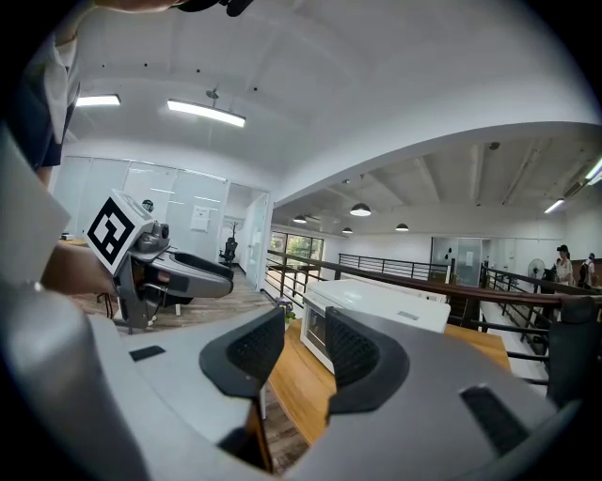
| viewer distance to the spot at (325, 207) (feet) | 19.0 |
| the toaster oven z distance from camera (feet) | 1.3 |
| the spot at (399, 222) camera distance (feet) | 16.4 |
